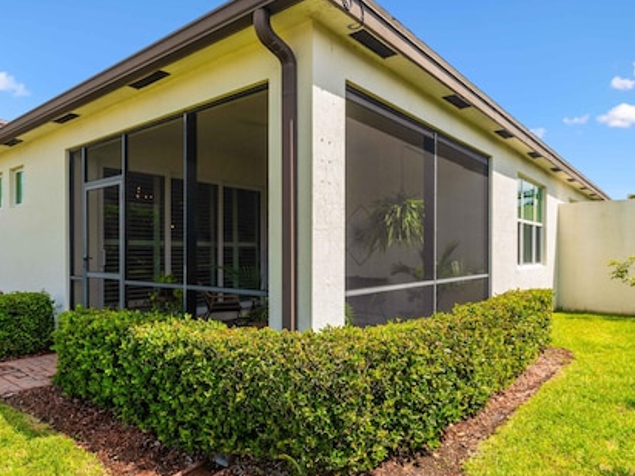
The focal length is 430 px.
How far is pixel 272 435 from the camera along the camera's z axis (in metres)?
2.80

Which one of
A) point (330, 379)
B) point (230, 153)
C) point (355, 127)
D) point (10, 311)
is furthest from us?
point (230, 153)

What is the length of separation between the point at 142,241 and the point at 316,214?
4.97m

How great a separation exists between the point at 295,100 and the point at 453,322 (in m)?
2.50

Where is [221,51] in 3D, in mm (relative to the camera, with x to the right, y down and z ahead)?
(-917, -1755, 3949)

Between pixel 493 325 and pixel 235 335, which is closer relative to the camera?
pixel 235 335

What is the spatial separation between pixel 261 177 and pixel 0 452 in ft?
24.2

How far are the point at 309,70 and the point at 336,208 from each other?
1.13 m

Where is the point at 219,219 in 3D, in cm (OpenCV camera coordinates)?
(-215, -41, 910)

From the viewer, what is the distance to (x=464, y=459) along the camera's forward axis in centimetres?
347

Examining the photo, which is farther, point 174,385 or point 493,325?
point 493,325

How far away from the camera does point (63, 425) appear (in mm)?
3637

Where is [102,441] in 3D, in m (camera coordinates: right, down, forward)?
(-1.80, 1.70, 3.41)

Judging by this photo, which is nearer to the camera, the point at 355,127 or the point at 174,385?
the point at 174,385

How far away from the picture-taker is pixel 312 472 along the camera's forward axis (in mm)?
2887

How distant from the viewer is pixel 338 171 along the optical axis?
3.69m

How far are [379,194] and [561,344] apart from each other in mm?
4613

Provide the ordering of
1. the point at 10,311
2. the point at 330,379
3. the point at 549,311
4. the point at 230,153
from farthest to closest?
1. the point at 230,153
2. the point at 549,311
3. the point at 10,311
4. the point at 330,379

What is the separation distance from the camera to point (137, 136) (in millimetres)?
6065

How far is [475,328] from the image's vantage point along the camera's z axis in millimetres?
4425

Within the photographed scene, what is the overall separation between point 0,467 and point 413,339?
325 centimetres

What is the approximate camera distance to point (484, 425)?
13.7ft

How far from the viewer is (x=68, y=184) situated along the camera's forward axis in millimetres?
6294
